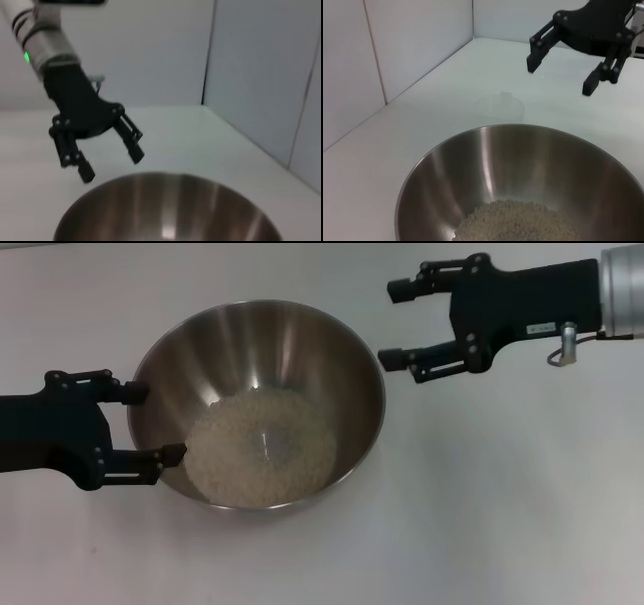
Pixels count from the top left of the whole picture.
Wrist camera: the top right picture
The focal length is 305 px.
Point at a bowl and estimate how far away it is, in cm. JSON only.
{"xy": [523, 166], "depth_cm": 37.8}
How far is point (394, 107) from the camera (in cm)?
56.7
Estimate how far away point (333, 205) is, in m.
0.383
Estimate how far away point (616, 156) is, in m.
0.442
